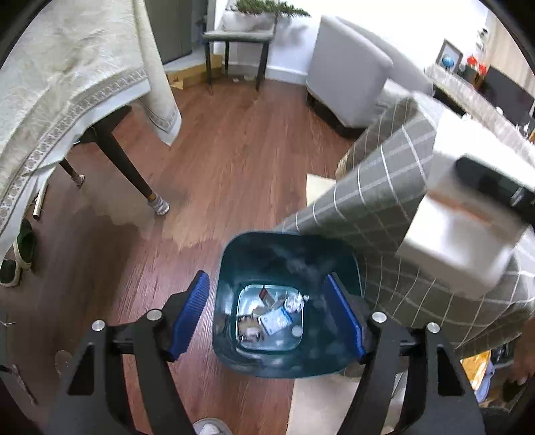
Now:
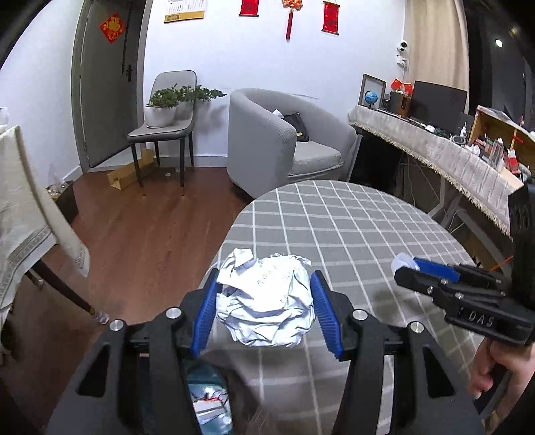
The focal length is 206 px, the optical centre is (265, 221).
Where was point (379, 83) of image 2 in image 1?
[457, 53]
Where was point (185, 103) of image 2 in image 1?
[267, 15]
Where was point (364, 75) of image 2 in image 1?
[445, 41]
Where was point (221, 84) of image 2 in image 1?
[306, 6]
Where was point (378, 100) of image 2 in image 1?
[453, 67]
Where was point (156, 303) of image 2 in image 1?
[231, 191]
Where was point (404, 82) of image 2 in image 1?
[480, 61]
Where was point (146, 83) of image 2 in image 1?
out of view
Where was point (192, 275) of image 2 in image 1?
[272, 169]
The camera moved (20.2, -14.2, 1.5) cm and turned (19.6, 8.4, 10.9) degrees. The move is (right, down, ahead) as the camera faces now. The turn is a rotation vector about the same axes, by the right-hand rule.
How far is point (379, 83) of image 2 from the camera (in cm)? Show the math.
In image 1: (457, 53)
Lens distortion: too large to triangulate
Estimated depth ≈ 127.0 cm
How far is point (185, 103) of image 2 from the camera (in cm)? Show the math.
In image 1: (267, 15)
Lens distortion: too large to triangulate
Estimated depth ≈ 116.5 cm
